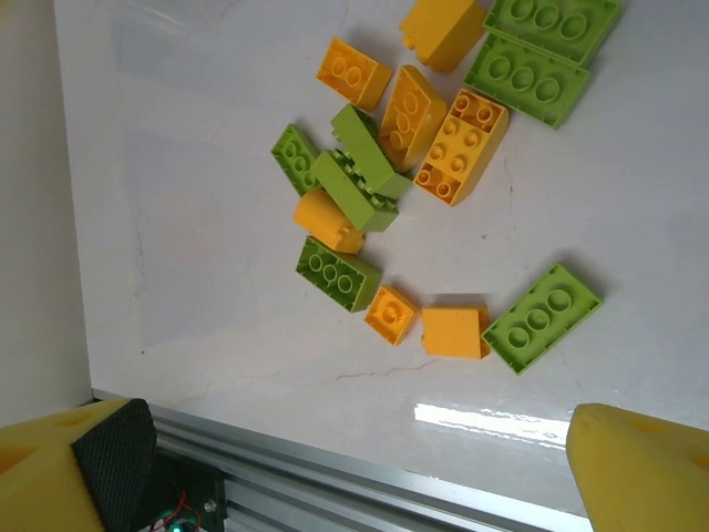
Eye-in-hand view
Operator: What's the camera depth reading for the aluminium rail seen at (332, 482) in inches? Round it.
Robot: Approx. 15 inches
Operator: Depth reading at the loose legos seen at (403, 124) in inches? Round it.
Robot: Approx. 11 inches
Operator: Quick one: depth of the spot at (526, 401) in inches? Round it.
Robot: Approx. 10 inches
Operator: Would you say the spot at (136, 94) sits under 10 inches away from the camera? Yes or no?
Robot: No
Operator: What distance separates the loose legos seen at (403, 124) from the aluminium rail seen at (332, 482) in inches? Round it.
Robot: Approx. 12 inches
